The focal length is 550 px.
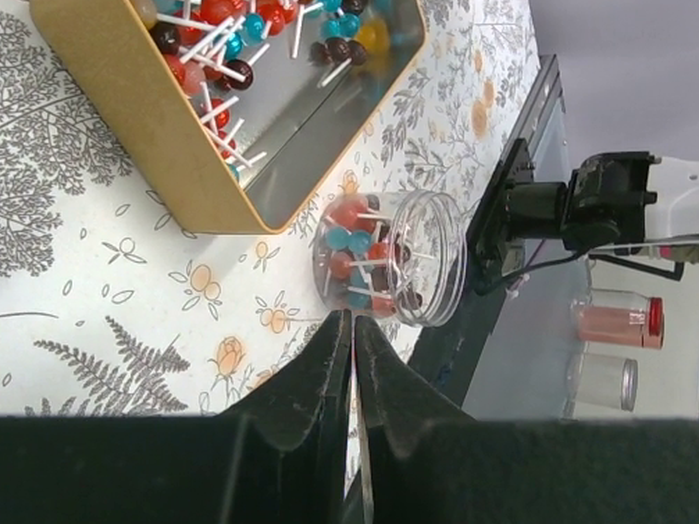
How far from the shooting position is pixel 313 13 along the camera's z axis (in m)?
0.314

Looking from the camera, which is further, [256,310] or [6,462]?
[256,310]

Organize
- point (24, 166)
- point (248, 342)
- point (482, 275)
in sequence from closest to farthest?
point (24, 166)
point (248, 342)
point (482, 275)

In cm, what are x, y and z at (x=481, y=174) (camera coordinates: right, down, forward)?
(13.3, -8.8, 54.8)

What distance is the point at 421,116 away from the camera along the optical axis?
0.437 metres

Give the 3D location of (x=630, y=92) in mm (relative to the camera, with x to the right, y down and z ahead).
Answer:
(389, -235, 742)

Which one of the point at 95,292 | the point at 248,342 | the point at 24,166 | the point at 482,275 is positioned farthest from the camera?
the point at 482,275

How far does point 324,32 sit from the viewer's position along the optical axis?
0.323 metres

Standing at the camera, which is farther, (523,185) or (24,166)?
(523,185)

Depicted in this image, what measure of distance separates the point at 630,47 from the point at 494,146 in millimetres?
293

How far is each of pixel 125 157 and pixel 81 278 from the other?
0.171ft

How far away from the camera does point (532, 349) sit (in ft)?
2.381

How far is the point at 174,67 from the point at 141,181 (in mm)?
49

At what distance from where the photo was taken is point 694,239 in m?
0.490

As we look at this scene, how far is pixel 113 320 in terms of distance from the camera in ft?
0.728

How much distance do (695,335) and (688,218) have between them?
234.7 cm

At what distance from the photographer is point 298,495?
0.220ft

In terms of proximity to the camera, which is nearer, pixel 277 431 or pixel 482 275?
pixel 277 431

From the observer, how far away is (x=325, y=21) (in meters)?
0.324

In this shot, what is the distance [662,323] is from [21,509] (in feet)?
3.264

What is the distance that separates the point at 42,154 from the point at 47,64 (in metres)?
0.033

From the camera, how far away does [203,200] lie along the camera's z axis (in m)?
0.223

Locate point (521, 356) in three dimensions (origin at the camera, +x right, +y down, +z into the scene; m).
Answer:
(0.220, 0.120, 0.690)
